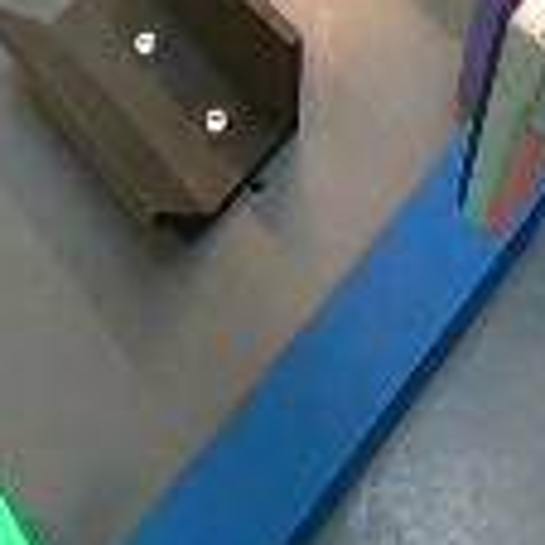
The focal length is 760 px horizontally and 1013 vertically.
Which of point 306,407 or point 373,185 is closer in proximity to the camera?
point 306,407

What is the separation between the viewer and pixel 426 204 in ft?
0.96

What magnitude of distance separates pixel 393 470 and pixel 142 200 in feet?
0.41

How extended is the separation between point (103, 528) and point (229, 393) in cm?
6.0

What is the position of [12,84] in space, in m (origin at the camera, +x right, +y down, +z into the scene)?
(-0.128, -0.069, 0.365)

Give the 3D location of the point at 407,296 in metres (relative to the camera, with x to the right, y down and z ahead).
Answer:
(0.050, 0.006, 0.279)

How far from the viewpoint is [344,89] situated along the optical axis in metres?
0.36

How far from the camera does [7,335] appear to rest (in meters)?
0.32

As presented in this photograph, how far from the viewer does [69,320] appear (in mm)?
319

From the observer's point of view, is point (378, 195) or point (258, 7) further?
point (378, 195)

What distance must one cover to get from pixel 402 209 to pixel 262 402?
0.262 ft

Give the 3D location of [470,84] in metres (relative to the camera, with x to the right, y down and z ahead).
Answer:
(0.093, -0.067, 0.349)

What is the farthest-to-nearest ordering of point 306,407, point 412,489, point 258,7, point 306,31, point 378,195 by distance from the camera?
1. point 306,31
2. point 378,195
3. point 258,7
4. point 412,489
5. point 306,407

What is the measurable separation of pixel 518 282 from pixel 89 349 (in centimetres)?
18.2

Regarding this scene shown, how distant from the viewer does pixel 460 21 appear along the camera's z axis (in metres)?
0.38

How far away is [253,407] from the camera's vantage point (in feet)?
0.87

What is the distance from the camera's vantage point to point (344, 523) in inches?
11.33

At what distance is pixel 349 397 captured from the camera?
0.873ft

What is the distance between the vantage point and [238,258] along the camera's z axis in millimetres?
328

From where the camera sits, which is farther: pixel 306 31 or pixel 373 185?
pixel 306 31

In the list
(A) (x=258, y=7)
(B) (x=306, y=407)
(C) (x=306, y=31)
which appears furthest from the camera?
(C) (x=306, y=31)

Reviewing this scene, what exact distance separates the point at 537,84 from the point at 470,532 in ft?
0.66
